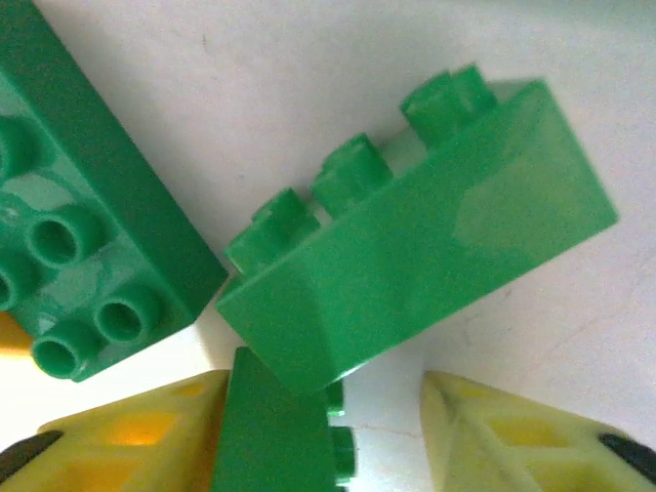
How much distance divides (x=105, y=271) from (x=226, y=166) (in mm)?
29

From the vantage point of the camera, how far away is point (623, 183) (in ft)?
0.24

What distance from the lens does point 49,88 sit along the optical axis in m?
0.06

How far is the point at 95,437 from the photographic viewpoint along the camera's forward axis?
6.3cm

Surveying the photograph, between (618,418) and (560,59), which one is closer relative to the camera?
(560,59)

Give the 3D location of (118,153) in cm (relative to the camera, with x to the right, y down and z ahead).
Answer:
(-3.7, -1.7, 7.2)

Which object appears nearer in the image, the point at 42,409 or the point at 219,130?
the point at 219,130

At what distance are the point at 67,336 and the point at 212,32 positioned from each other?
5.9 centimetres

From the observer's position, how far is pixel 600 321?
84mm

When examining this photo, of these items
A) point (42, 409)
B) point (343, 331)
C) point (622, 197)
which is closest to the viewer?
point (343, 331)

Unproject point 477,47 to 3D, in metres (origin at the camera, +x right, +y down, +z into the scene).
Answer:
(0.026, -0.034, 0.068)

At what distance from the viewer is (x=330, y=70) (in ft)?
0.23

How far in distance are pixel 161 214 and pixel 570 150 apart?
6.6 cm

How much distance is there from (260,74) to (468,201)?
0.05m

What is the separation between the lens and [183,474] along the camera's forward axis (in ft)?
0.20

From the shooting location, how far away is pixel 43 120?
59 millimetres

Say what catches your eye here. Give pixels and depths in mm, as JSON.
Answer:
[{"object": "studs-up green brick", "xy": [72, 236], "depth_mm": 64}, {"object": "long green brick", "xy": [420, 241], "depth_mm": 48}]

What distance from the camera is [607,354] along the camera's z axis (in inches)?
3.41
